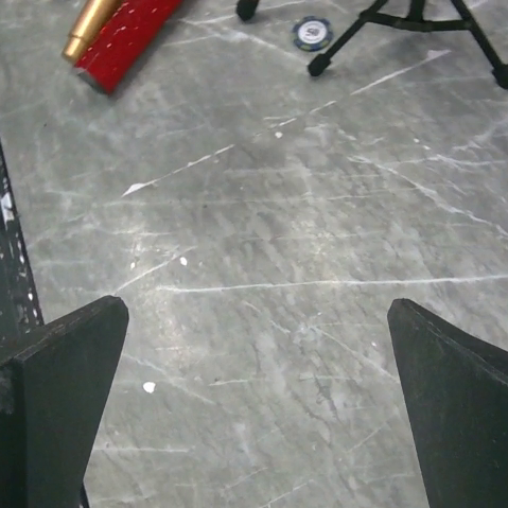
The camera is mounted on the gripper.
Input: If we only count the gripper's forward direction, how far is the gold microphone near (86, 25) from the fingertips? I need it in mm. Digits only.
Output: 383
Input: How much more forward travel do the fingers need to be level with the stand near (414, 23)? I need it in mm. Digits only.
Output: 337
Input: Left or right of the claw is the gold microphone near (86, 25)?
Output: left
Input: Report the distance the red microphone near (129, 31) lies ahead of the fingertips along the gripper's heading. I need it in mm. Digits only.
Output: 366
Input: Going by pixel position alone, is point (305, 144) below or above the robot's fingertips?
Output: above
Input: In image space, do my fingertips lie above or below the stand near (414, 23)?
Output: below
